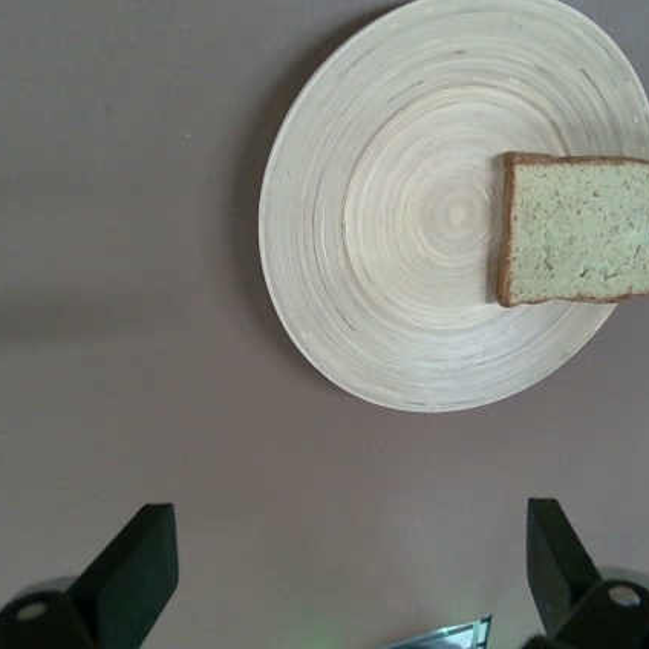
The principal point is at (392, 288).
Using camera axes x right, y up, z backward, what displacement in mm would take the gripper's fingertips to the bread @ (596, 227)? (162, 107, -275)
